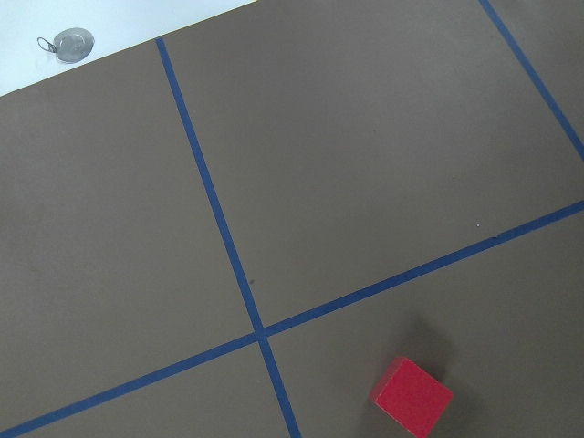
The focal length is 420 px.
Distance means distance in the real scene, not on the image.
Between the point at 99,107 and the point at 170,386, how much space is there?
1.135 feet

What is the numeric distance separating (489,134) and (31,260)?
54.0cm

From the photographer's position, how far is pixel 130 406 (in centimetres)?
43.0

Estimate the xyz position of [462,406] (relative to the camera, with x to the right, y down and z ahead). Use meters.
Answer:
(0.164, 0.180, 0.408)

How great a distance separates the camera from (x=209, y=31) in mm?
548

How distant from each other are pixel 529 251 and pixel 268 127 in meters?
0.32

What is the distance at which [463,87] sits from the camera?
50.1 centimetres

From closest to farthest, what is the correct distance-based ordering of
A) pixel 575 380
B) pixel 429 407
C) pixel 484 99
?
pixel 429 407 < pixel 575 380 < pixel 484 99

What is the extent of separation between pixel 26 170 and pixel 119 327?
231 mm

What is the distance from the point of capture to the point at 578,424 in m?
0.40

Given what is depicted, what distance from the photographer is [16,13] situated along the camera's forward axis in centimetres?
66.4

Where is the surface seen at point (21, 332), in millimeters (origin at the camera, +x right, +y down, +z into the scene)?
(-294, 122, 458)

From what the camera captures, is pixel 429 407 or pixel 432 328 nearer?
pixel 429 407

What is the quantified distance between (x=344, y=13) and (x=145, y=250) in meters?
0.38

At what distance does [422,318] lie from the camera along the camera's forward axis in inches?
17.06

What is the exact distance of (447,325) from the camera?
43.0 centimetres

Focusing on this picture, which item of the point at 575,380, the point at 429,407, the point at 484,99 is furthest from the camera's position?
the point at 484,99

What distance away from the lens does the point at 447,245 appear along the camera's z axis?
0.45 metres

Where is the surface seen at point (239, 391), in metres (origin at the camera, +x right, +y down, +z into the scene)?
(-0.053, 0.172, 0.427)

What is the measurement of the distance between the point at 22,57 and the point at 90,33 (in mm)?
109

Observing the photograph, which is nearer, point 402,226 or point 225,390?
point 225,390

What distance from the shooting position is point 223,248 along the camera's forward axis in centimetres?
46.9

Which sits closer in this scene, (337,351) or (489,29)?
(337,351)
